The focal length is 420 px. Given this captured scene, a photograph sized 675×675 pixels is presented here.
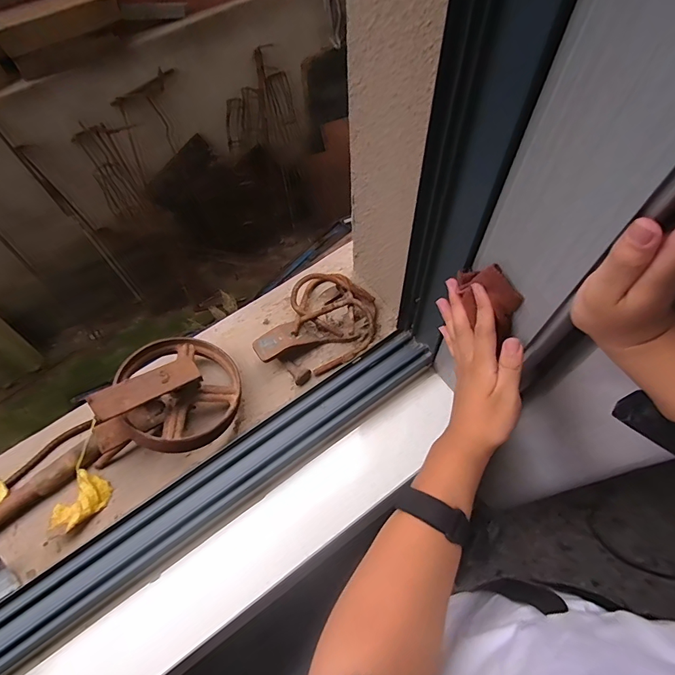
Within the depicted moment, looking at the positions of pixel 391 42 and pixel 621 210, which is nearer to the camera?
pixel 621 210

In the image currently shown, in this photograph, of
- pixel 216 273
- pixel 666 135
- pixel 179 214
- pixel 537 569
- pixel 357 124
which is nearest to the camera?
pixel 666 135

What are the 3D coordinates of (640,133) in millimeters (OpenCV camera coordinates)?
(163, -110, 224)

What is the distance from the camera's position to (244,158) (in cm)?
216.0

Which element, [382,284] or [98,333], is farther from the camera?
[98,333]

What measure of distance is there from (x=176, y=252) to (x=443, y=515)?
218.5cm

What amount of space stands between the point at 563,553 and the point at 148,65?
2.339m

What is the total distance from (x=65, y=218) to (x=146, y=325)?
2.235 feet

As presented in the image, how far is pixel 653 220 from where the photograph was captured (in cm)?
24.7

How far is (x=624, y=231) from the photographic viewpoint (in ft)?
0.857

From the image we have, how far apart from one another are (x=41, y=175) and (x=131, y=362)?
1.616 meters

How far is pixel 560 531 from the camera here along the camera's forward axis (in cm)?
132.1

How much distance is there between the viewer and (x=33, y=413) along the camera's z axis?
201.7cm

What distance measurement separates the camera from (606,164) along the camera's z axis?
0.248m

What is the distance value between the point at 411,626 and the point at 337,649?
0.194 feet

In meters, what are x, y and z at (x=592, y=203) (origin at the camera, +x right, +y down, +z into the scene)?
(0.167, -0.088, 0.272)

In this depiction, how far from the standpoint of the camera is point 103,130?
1655mm

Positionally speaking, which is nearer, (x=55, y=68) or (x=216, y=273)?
(x=55, y=68)

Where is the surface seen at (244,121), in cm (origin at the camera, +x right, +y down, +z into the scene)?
(-45.9, -106.9, 206.2)

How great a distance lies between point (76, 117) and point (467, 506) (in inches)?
80.26

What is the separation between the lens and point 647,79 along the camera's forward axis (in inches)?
8.15

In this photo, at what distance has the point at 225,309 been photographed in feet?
7.561

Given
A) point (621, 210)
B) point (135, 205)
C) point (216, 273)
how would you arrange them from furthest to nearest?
point (216, 273) → point (135, 205) → point (621, 210)
